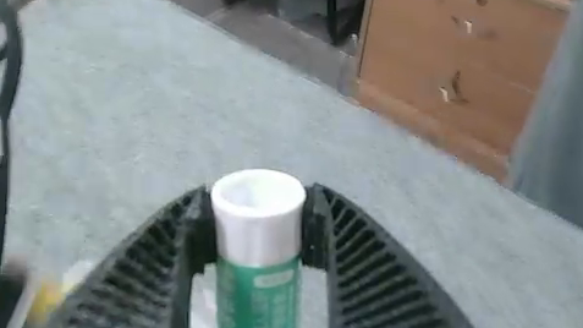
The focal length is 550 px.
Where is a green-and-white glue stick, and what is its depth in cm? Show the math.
Position in the image: (258, 300)
Endpoints: (216, 289), (300, 289)
Span in the image = 300 - 216 = 84 px
Actual span ≈ 1.9 cm
Depth = focal length · actual span / span in the image = 550 · 1.9 / 84 = 12.4 cm
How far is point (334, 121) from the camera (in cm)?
57.6
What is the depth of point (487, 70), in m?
1.27
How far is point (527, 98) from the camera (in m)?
1.24
